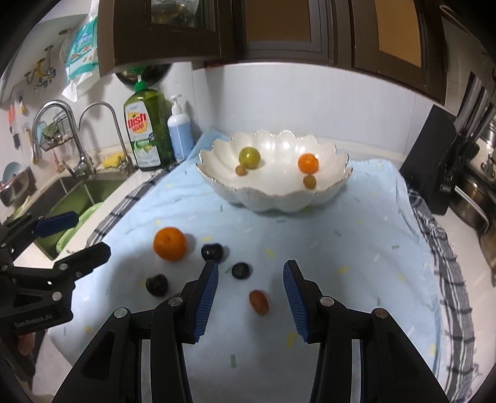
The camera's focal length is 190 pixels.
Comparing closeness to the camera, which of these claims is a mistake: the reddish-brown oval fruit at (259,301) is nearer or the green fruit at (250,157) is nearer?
the green fruit is nearer

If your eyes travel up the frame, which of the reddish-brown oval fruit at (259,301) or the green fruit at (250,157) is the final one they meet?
the green fruit

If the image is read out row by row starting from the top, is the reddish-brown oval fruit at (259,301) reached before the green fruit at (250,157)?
no

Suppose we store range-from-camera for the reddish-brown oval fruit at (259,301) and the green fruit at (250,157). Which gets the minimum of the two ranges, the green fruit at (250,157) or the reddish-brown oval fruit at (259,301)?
the reddish-brown oval fruit

